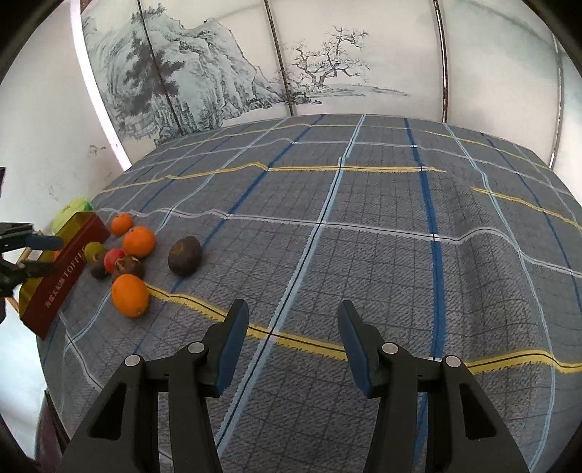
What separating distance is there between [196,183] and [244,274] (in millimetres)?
229

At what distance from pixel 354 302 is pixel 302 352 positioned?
4.7cm

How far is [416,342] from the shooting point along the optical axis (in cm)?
11.1

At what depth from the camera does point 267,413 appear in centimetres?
9.9

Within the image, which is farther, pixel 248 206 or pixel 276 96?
pixel 276 96

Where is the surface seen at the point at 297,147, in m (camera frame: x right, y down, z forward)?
(0.010, -0.168, 0.354)

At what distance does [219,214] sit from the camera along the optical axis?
0.800ft

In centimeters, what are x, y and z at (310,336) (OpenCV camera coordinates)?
(1.2, 5.5, 13.0)

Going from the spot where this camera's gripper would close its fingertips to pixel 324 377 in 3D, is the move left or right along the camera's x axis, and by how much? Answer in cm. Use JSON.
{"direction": "right", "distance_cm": 1.8}

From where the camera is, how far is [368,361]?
71 millimetres

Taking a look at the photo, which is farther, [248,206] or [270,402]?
[248,206]

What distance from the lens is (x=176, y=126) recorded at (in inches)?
30.49

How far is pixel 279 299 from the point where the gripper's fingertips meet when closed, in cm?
2.6

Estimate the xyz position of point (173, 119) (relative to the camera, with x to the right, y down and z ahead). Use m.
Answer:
(-0.503, -0.542, 0.750)

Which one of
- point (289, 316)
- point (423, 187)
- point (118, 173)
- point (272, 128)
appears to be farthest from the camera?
point (118, 173)

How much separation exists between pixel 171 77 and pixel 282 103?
48.0cm

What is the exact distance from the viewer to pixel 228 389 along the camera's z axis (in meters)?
0.112

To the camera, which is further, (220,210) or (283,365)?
(220,210)

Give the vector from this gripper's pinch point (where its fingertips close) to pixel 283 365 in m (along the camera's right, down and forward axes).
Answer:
(-0.005, 0.034, -0.009)

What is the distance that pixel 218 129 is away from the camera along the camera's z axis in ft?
2.070

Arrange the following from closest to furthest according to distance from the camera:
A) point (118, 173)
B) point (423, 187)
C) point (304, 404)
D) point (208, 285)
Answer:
point (304, 404) < point (208, 285) < point (423, 187) < point (118, 173)

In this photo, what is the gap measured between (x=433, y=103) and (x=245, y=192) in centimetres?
60.7

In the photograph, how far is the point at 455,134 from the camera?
33.3 cm

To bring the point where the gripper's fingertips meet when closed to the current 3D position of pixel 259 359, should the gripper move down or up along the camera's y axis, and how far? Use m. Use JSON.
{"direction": "down", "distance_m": 0.033}

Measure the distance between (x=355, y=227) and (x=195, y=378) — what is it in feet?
0.553

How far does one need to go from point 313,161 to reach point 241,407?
0.980 ft

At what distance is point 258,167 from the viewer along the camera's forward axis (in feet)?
1.031
